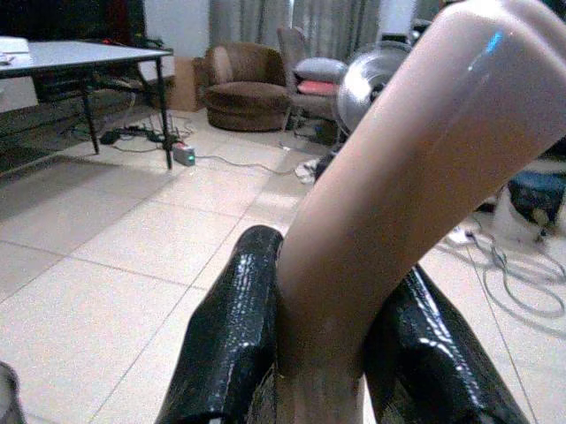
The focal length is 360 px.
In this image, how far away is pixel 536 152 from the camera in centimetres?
6.6

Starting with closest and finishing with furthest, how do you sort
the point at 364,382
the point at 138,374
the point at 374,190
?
1. the point at 374,190
2. the point at 364,382
3. the point at 138,374

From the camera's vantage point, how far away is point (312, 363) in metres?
0.07

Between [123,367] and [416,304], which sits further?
[123,367]

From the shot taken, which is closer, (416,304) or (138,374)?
(416,304)

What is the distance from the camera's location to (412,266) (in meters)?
0.06

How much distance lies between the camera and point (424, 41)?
0.07m

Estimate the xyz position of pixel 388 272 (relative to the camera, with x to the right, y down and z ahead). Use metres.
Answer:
(0.018, 0.011, 0.062)

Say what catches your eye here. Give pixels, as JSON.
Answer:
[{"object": "fan", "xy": [371, 84]}, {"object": "dustpan handle", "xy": [398, 185]}, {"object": "brown armchair", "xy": [243, 84]}]

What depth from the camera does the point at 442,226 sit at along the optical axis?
0.203 feet

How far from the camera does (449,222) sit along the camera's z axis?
0.204 feet

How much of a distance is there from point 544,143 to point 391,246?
3.5cm

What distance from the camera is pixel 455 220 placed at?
62 mm

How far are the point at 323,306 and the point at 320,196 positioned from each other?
20 mm

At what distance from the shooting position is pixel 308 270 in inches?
2.52

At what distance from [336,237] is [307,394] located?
0.04m

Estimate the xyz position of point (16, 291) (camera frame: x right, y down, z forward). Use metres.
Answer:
(-0.853, 0.259, 1.147)
